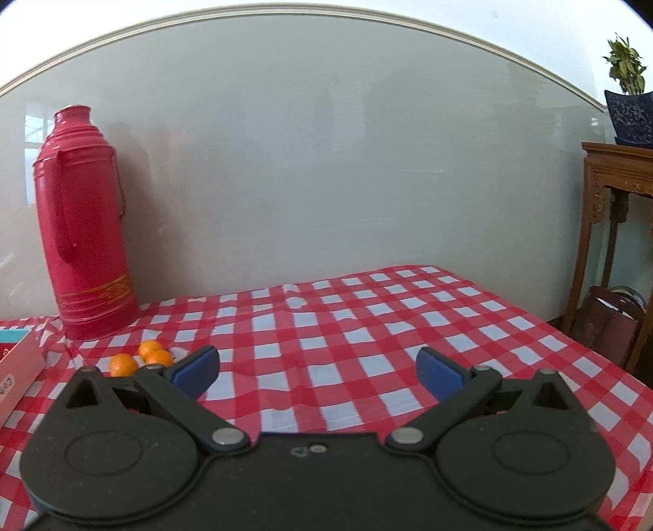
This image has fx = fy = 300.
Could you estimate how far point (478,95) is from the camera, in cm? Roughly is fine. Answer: That's 53 cm.
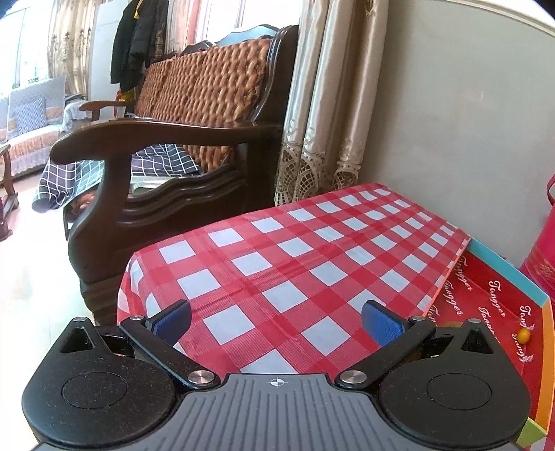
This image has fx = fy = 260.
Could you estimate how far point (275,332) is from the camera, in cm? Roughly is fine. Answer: That's 20 cm.
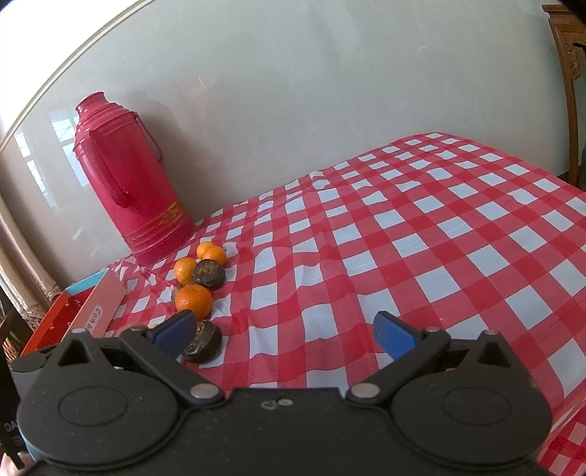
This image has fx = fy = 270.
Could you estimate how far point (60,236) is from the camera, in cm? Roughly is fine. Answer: That's 61 cm.
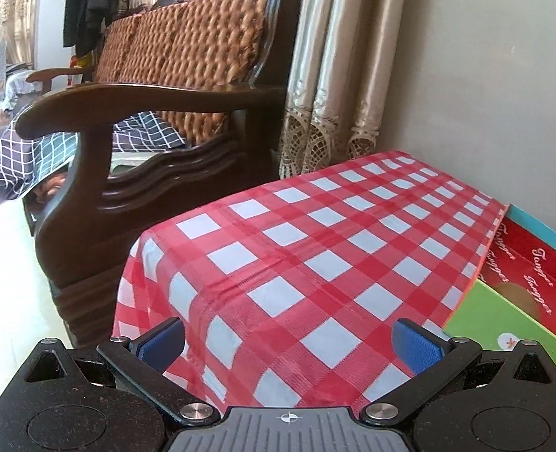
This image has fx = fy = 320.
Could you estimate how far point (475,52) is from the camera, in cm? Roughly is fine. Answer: That's 46 cm.
